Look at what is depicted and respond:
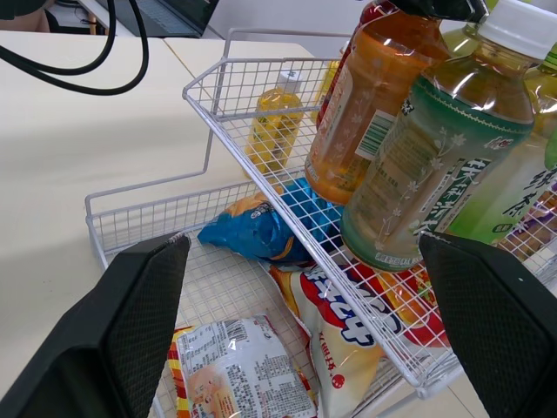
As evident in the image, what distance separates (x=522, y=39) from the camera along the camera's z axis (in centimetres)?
13.6

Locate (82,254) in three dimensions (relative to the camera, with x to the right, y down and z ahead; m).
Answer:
(-0.192, 0.043, 0.325)

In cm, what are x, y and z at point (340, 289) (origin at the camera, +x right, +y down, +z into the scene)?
(2.9, 3.8, 16.2)

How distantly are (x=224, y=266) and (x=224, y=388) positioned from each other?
13.8 centimetres

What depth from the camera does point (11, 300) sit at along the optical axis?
282mm

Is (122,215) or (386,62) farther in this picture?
(122,215)

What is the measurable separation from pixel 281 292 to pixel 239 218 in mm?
81

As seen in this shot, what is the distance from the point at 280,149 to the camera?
17.01 inches

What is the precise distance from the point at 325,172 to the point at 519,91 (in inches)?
4.62

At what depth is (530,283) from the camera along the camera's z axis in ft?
0.219

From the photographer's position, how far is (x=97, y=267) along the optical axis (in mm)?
321

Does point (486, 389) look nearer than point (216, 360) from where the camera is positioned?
Yes

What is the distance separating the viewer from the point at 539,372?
59mm

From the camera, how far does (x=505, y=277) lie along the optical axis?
6.9cm

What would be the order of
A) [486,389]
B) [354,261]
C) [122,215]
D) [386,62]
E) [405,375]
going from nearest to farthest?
[486,389] < [405,375] < [386,62] < [354,261] < [122,215]

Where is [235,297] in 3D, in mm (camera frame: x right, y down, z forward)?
(-45, 86, 336)

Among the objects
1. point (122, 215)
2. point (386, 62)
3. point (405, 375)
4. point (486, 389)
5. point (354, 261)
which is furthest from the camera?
point (122, 215)

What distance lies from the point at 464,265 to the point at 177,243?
7.2 centimetres

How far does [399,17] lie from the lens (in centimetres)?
18.5

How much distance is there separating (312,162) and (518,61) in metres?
0.132

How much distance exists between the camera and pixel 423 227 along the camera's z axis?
186mm

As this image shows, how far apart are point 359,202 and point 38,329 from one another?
273mm

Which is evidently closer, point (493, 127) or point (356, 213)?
point (493, 127)
